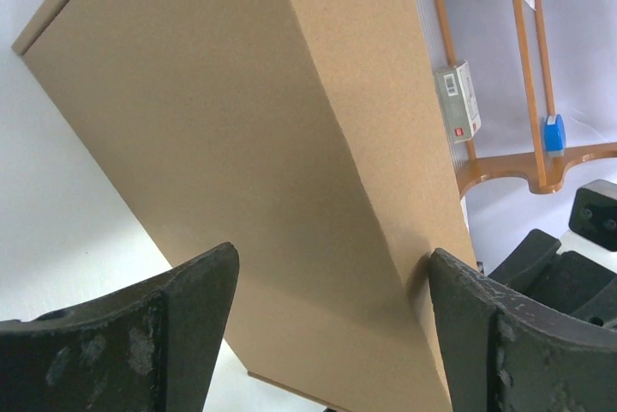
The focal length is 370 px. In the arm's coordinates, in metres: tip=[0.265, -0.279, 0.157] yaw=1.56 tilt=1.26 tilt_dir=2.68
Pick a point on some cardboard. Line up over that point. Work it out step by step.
Cardboard: pixel (248, 107)
Spot straight below the gripper: (331, 251)
Gap right in the picture ≈ -0.045 m
Gap up in the picture ≈ 0.045 m
Picture right, in the arm's axes = (cos(yaw), sin(yaw)) = (cos(1.56), sin(1.56)) = (0.011, 1.000)
Picture up, in the arm's axes = (-sin(yaw), cos(yaw)) = (-1.000, 0.011)
Move = gap right × picture right + gap up × picture up = -0.045 × (0.011, 1.000) + 0.045 × (-1.000, 0.011) = (-0.045, -0.045) m
Goal = tip + move = (0.265, -0.279) + (-0.045, -0.045) = (0.220, -0.324) m
Distance to move = √((-0.045)² + (-0.045)²) = 0.064 m
Already lined up (within 0.02 m)? 0.064 ≥ 0.02, so no
